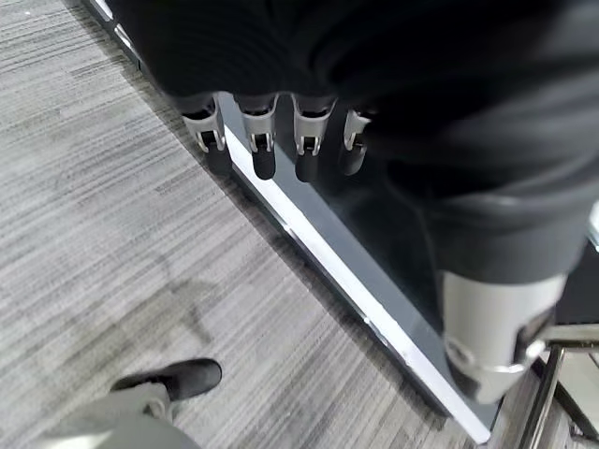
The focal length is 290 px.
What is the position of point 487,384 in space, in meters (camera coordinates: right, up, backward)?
(0.045, -0.036, -0.073)

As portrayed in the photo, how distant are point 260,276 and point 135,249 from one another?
0.26 meters

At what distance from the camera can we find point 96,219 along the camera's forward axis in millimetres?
563

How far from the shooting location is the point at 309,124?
0.487 ft

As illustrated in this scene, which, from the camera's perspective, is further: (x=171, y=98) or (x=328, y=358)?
(x=328, y=358)

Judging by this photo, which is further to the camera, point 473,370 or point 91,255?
point 91,255

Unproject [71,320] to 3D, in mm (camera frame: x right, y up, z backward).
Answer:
(-402, -137, -503)

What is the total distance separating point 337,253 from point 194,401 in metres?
0.38

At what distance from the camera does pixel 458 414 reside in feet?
1.92

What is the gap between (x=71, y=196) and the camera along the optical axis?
55.7cm

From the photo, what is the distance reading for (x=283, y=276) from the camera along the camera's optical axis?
683 mm

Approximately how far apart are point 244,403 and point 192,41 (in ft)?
2.07

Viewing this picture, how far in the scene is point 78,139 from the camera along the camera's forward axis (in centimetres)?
59.2

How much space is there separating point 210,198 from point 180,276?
18.7 centimetres

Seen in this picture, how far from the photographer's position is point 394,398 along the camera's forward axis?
2.326ft

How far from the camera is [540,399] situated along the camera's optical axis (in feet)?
2.30

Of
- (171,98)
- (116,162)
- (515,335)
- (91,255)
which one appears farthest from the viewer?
(116,162)

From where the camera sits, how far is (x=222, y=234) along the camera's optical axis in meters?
0.65

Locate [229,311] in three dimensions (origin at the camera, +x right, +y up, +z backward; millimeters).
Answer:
(-158, -147, -611)

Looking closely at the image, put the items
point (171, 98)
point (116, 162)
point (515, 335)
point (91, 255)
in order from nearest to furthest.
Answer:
point (515, 335) < point (171, 98) < point (91, 255) < point (116, 162)

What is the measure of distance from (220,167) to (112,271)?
49.9cm

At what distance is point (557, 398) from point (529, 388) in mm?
135

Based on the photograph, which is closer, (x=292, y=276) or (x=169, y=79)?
(x=169, y=79)
